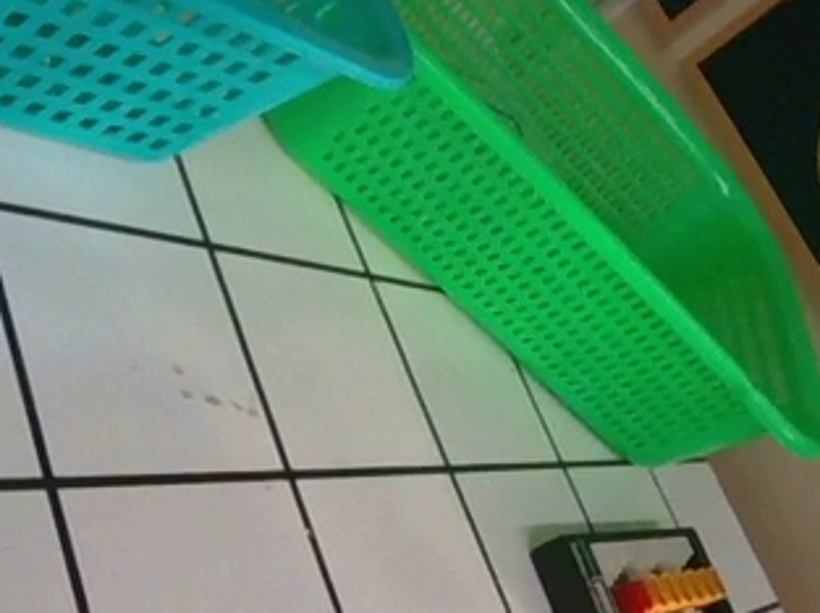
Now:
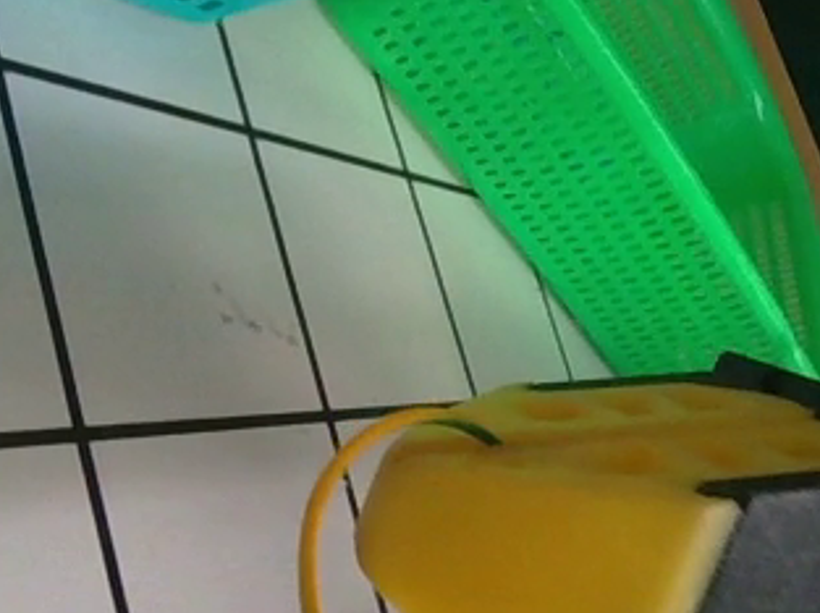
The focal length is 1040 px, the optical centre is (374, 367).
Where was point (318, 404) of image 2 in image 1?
[279, 465]
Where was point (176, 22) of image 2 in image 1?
[138, 162]
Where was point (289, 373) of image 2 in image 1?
[249, 439]
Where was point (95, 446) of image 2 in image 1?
[63, 493]
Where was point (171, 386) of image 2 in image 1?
[134, 447]
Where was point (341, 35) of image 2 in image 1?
[298, 163]
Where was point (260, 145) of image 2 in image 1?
[219, 256]
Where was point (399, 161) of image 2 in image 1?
[360, 264]
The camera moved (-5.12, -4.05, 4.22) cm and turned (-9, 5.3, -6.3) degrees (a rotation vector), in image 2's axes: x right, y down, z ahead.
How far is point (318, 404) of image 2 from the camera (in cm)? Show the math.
Same point in image 1: (279, 465)
Lens distortion: small
Corrected for the turn = (279, 465) rotated by (9, -5.3, 6.3) degrees = (180, 285)
Parallax in x = 180 - 318 = -138 px
Pixels from centre = 180 - 374 = -194 px
Depth = (focal length * move right - pixels from centre * move ahead) / parallax = (1040 * (-5.12) - (-194) * 4.22) / (-138) = (-5324.8 - (-818.68)) / (-138) = -4506.12 / (-138) = 32.7 cm
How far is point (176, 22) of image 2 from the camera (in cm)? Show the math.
Same point in image 1: (138, 162)
Lens distortion: small
Corrected for the turn = (138, 162) rotated by (9, -5.3, 6.3) degrees = (56, -55)
Parallax in x = 56 - 176 = -120 px
Pixels from centre = 56 - 374 = -318 px
Depth = (focal length * move right - pixels from centre * move ahead) / parallax = (1040 * (-5.12) - (-318) * 4.22) / (-120) = (-5324.8 - (-1341.96)) / (-120) = -3982.84 / (-120) = 33.2 cm
